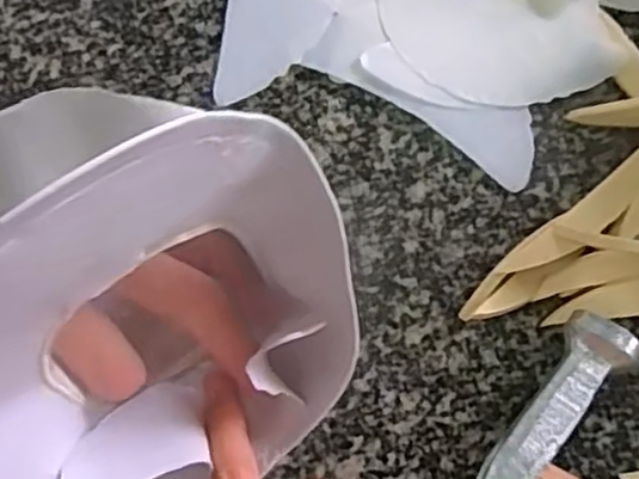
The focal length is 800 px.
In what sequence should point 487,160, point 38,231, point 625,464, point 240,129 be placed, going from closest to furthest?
point 38,231 → point 240,129 → point 625,464 → point 487,160

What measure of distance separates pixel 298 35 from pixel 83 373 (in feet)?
0.595

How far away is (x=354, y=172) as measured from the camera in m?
0.345

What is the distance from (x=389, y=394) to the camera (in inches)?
12.32

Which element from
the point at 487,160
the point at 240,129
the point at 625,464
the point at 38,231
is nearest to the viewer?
the point at 38,231

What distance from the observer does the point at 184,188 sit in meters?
0.209

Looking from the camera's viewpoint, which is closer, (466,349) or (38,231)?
(38,231)

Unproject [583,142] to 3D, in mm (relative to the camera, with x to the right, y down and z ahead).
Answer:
(113, -41, 346)

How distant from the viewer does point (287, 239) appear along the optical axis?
0.253 meters

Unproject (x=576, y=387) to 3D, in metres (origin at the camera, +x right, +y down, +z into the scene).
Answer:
(0.092, 0.053, 0.287)

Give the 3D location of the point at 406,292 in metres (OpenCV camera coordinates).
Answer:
(0.035, 0.021, 0.326)

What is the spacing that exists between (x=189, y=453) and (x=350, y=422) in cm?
7.1

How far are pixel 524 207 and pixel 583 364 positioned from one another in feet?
0.248

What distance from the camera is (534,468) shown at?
0.277 meters

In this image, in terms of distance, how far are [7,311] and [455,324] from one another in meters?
0.181

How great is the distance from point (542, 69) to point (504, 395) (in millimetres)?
140

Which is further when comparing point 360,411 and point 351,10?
point 351,10

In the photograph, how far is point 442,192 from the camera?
339 mm

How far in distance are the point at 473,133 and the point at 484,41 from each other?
0.045m

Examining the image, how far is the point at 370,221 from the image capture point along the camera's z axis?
13.26 inches

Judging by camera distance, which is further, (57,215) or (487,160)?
(487,160)

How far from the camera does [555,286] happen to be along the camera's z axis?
31.5cm

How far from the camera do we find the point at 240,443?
0.276 meters
